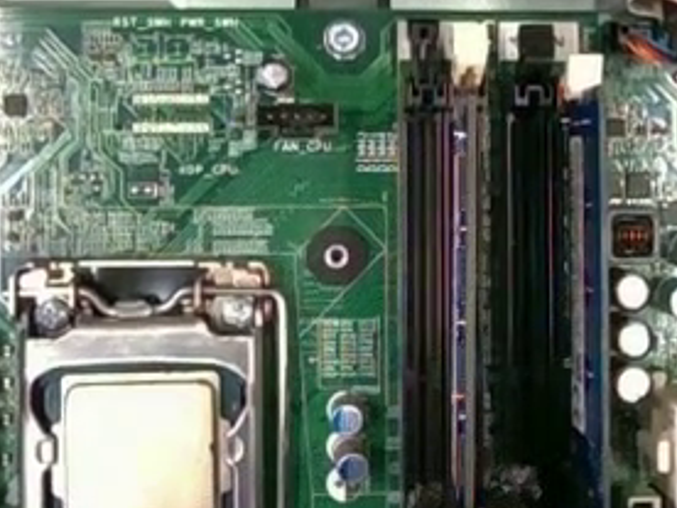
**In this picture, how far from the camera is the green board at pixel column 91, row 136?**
0.197 meters.

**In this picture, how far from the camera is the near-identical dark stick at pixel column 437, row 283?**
0.185 meters.

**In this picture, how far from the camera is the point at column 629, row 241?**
0.190 meters.

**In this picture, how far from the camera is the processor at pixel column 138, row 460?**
0.196 meters.

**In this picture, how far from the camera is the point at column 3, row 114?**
0.197 meters.

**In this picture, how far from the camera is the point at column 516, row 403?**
0.189 meters.

